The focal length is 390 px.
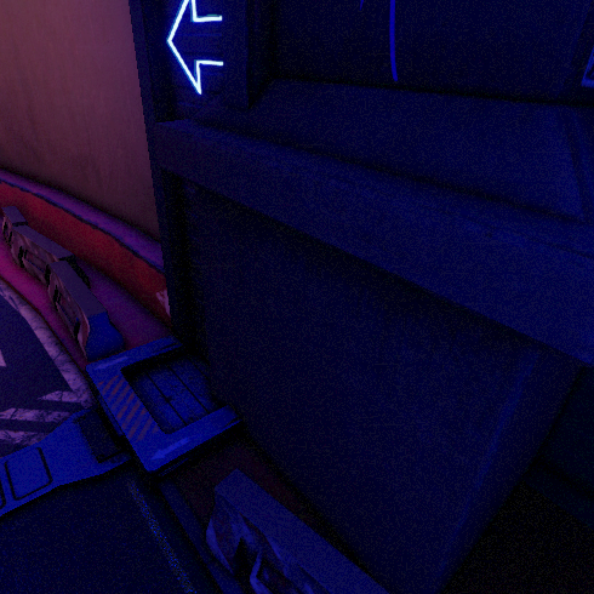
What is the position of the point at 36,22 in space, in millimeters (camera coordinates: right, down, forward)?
(-5589, -5948, 8801)

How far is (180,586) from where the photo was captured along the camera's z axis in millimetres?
4113

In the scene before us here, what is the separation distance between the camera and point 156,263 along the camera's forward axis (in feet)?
24.7

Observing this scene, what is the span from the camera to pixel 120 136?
8.14 metres

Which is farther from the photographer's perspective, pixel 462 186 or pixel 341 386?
pixel 341 386

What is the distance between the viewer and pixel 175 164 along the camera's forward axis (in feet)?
13.6

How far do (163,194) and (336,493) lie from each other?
456 cm

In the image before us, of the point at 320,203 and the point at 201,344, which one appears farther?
the point at 201,344

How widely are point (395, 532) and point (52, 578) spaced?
11.6 ft

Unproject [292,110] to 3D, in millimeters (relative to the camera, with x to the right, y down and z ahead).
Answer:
(-25, -1560, 3259)

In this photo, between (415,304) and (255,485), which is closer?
(415,304)

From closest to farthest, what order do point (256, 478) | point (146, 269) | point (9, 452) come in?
1. point (256, 478)
2. point (9, 452)
3. point (146, 269)

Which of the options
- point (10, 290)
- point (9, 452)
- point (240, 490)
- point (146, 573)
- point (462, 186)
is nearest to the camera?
point (462, 186)

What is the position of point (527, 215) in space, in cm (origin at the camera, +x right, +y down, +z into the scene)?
(113, -40, 182)

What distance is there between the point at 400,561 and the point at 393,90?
13.3ft

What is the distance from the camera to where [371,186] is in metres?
2.33

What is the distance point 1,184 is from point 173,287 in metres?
9.18

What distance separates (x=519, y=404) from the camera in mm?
2322

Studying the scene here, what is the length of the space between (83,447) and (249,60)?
5180mm

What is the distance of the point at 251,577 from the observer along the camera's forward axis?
3722 mm

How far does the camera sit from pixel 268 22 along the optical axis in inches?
135

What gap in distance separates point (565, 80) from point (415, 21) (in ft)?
3.47

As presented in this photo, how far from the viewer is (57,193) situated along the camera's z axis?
11.0 m
